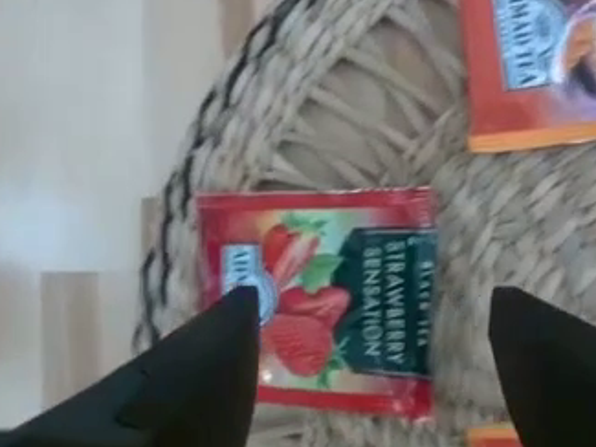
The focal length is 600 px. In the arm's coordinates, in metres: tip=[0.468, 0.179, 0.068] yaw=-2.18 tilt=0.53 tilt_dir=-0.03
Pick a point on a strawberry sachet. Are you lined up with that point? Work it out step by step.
Strawberry sachet: at (327, 321)
Spot straight below the gripper: (420, 286)
Gap right in the picture ≈ -0.027 m
Gap up in the picture ≈ -0.010 m
Picture right, in the arm's axes = (cos(yaw), sin(yaw)) = (cos(-2.18), sin(-2.18)) = (-0.572, -0.820)
Picture up, in the arm's axes = (-sin(yaw), cos(yaw)) = (0.820, -0.572)
Move = gap right × picture right + gap up × picture up = -0.027 × (-0.572, -0.820) + (-0.010) × (0.820, -0.572) = (0.007, 0.028) m
Target = tip + move = (0.468, 0.179) + (0.007, 0.028) = (0.475, 0.207) m
Length of the move = √(0.007² + 0.028²) = 0.029 m
Lined up (within 0.02 m)? 0.029 ≥ 0.02, so no
